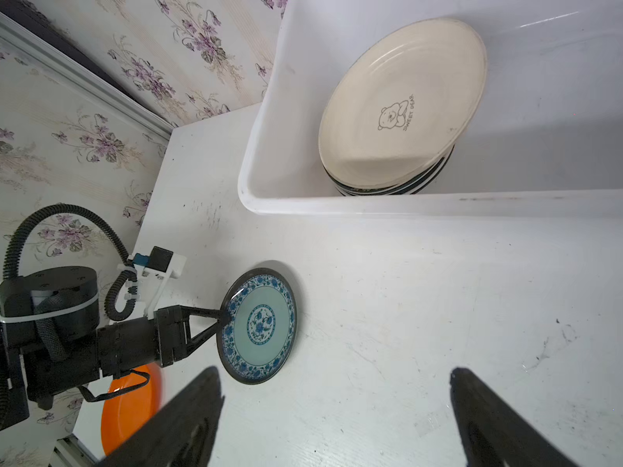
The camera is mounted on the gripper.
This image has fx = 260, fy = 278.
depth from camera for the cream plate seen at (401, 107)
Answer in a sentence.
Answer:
The scene depth at the cream plate seen at (401, 107) is 300 mm.
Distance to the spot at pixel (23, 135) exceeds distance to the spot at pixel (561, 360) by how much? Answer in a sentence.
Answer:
The spot at pixel (23, 135) is farther from the camera than the spot at pixel (561, 360) by 376 mm.
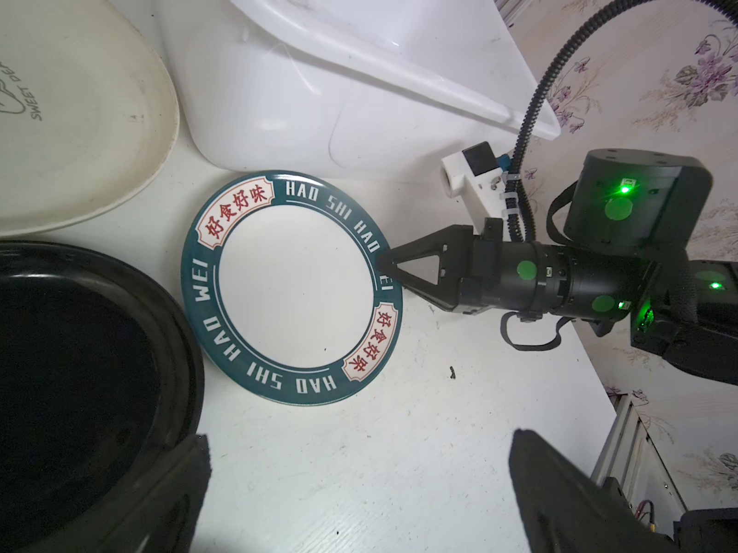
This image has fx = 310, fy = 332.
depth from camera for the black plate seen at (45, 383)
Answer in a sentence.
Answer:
The scene depth at the black plate seen at (45, 383) is 151 mm.
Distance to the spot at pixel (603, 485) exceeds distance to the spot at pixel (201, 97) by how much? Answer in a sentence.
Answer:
The spot at pixel (603, 485) is farther from the camera than the spot at pixel (201, 97) by 241 mm.
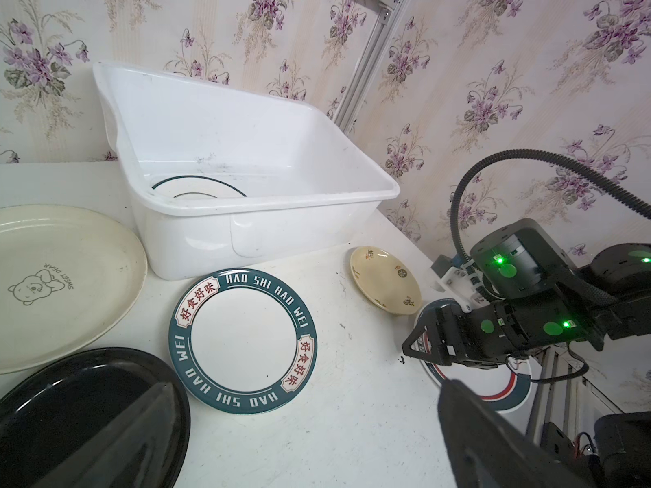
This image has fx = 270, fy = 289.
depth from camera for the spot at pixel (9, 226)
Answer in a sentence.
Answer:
The scene depth at the spot at pixel (9, 226) is 292 mm.
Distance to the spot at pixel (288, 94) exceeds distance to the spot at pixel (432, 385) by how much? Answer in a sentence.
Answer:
The spot at pixel (288, 94) is farther from the camera than the spot at pixel (432, 385) by 242 mm.
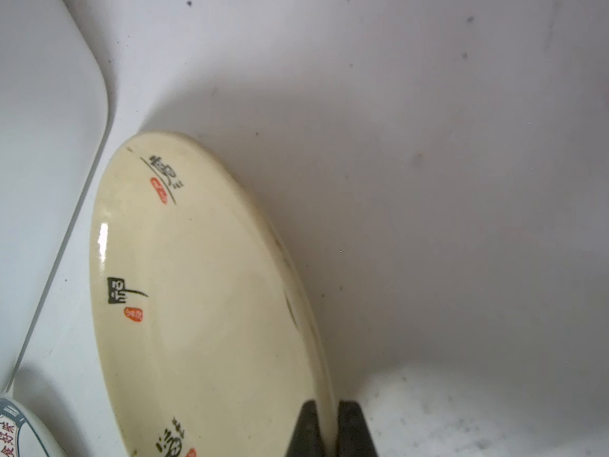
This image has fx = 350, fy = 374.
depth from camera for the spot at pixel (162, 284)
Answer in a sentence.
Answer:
The scene depth at the spot at pixel (162, 284) is 154 mm.
